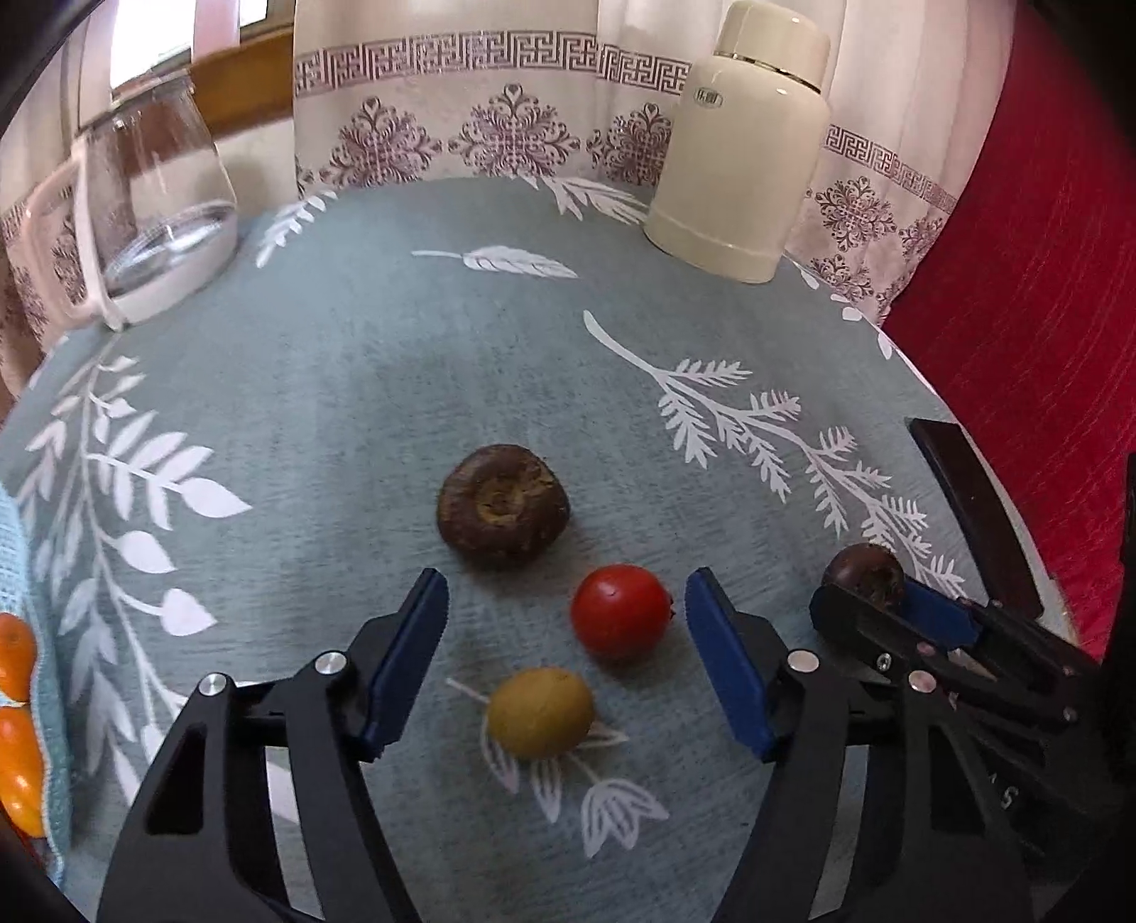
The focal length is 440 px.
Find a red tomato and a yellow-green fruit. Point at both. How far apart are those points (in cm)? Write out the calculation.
Red tomato: pixel (620, 611), depth ≈ 11.9 cm
Yellow-green fruit: pixel (542, 712), depth ≈ 9.8 cm
Offset across the image ≈ 3.0 cm
Depth offset = 11.9 − 9.8 = 2.1 cm
Straight-line distance = √(offset across the image² + depth offset²) = √(3.0² + 2.1²) = 3.7 cm
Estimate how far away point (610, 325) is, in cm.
23.3
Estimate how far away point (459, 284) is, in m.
0.242
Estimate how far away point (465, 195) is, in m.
0.342
